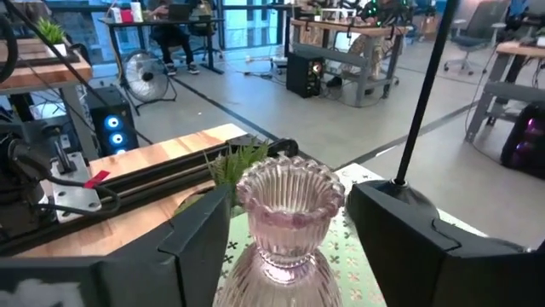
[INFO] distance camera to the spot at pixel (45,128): 1.9 meters
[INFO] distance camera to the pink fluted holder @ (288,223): 0.1 meters
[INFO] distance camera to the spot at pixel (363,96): 3.2 meters
